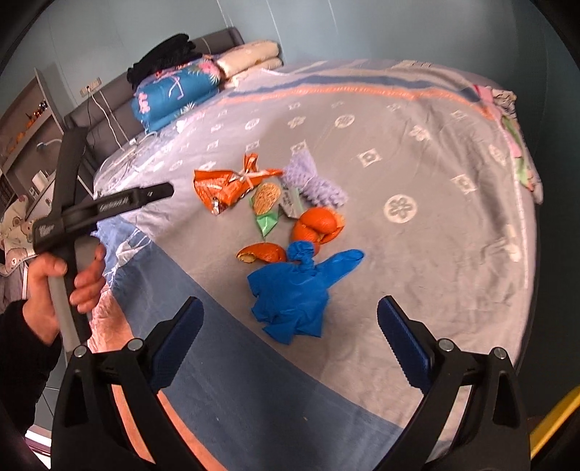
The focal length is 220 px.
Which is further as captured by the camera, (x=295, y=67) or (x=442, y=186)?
(x=295, y=67)

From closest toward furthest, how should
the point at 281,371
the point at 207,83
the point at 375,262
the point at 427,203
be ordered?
1. the point at 281,371
2. the point at 375,262
3. the point at 427,203
4. the point at 207,83

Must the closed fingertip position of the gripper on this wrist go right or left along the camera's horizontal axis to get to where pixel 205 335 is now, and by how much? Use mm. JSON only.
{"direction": "left", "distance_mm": 96}

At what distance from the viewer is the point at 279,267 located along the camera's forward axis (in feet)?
0.69

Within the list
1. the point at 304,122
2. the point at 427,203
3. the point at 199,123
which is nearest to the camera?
the point at 427,203

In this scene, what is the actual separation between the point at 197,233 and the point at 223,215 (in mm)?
54

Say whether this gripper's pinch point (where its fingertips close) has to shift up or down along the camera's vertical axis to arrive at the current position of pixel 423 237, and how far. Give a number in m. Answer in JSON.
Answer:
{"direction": "up", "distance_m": 0.034}

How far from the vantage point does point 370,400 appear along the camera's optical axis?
0.446 feet

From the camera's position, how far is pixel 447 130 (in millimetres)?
300

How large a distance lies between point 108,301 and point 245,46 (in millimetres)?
1963

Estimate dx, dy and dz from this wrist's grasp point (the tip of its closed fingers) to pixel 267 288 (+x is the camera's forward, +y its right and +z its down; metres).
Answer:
(0.076, -0.024, 0.013)

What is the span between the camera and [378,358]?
0.16 metres

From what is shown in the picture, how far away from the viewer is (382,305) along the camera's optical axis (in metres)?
0.11

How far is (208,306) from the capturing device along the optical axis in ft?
0.79

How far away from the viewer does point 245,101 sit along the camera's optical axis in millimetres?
735

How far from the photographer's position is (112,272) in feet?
1.06

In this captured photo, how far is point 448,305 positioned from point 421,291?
0.109 feet

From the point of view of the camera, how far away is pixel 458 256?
19.0 cm

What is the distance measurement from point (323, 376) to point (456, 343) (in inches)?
4.86

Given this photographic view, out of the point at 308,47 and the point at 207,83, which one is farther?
the point at 308,47

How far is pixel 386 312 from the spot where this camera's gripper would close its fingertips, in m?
0.06

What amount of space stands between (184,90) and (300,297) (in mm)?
1490

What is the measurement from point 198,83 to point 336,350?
159.3cm

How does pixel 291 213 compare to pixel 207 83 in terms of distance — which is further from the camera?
pixel 207 83

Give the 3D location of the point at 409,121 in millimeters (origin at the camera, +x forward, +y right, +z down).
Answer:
(353, 233, -224)

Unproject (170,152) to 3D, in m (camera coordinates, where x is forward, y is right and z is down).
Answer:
(0.688, -0.440, -0.302)

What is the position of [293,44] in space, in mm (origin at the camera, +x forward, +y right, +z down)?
(1371, 17, -1627)
